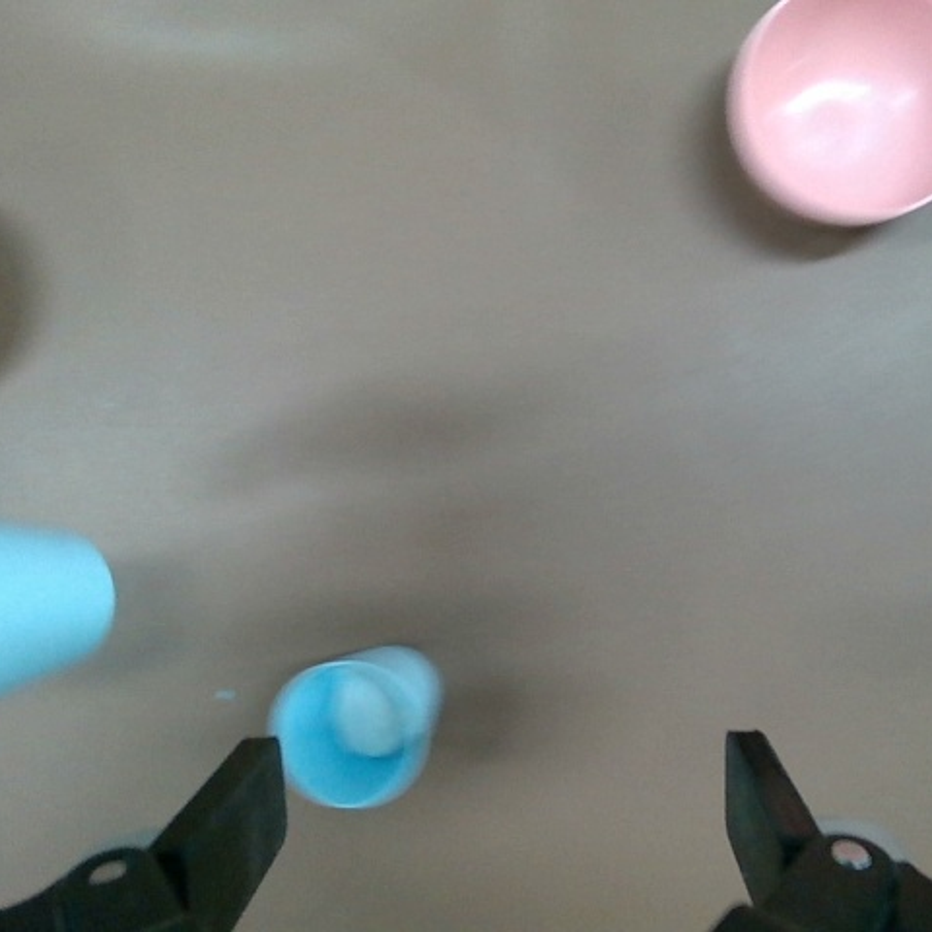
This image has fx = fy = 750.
<question>How far is the pink bowl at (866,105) displaced vertically from the end effector's aim, in the end effector frame? (Unit: mm) Answer in a sentence.</question>
<answer>In the gripper's frame, the pink bowl sits relative to its pointing line, up or down, at 237 millimetres up.</answer>
<question>Exercise: find the lateral displacement from the fingertips to the pink bowl. (Unit: mm) Answer in a sentence.</question>
<answer>The lateral shift required before the jaws line up with the pink bowl is 192 millimetres to the right.</answer>
<question>From the fingertips, how far forward (along the gripper axis) is the pink bowl? (Unit: mm) Answer in a sentence.</question>
<answer>For the fingertips to be even with the pink bowl, the arm must advance 295 millimetres.</answer>
